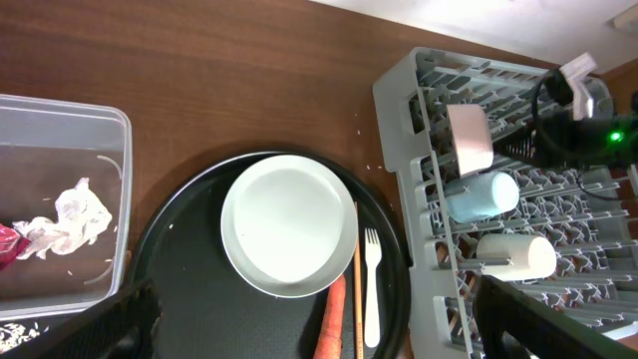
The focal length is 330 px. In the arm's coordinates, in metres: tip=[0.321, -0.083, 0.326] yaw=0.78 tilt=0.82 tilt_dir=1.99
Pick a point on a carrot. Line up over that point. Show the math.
Carrot: at (329, 343)
Spot straight below the gripper: (220, 282)
Gap right in the image ~ 0.133 m
Gap up in the image ~ -0.072 m
Image right, in the arm's axes = (cos(yaw), sin(yaw)) = (cos(0.78), sin(0.78)) = (0.711, 0.703)
Image up, in the arm's axes = (-sin(yaw), cos(yaw)) = (-0.703, 0.711)
Move = gap right * image right + gap up * image up = 0.133 * (0.711, 0.703) + (-0.072) * (-0.703, 0.711) = (0.145, 0.042) m
Target = tip + move = (0.321, -0.083) + (0.145, 0.042) = (0.466, -0.041) m
Length of the move = sqrt(0.145**2 + 0.042**2) = 0.151 m
Lined up before moving (within 0.02 m)? 0.151 >= 0.02, so no
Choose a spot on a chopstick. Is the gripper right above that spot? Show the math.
Chopstick: at (357, 250)
Spot straight below the gripper: (220, 282)
Gap right in the image ~ 0.184 m
Gap up in the image ~ 0.043 m
Image right, in the arm's axes = (cos(yaw), sin(yaw)) = (cos(0.78), sin(0.78)) = (0.711, 0.703)
Image up, in the arm's axes = (-sin(yaw), cos(yaw)) = (-0.703, 0.711)
Move = gap right * image right + gap up * image up = 0.184 * (0.711, 0.703) + 0.043 * (-0.703, 0.711) = (0.101, 0.160) m
Target = tip + move = (0.321, -0.083) + (0.101, 0.160) = (0.422, 0.077) m
Length of the move = sqrt(0.101**2 + 0.160**2) = 0.189 m
Lined up (within 0.02 m)? 0.189 >= 0.02, so no
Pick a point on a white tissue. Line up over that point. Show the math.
White tissue: at (85, 217)
Spot straight below the gripper: (220, 282)
Gap right in the image ~ -0.150 m
Gap up in the image ~ 0.066 m
Image right, in the arm's axes = (cos(yaw), sin(yaw)) = (cos(0.78), sin(0.78)) = (0.711, 0.703)
Image up, in the arm's axes = (-sin(yaw), cos(yaw)) = (-0.703, 0.711)
Move = gap right * image right + gap up * image up = -0.150 * (0.711, 0.703) + 0.066 * (-0.703, 0.711) = (-0.153, -0.059) m
Target = tip + move = (0.321, -0.083) + (-0.153, -0.059) = (0.168, -0.142) m
Length of the move = sqrt((-0.153)**2 + (-0.059)**2) = 0.164 m
Lined up before moving (within 0.02 m)? 0.164 >= 0.02, so no
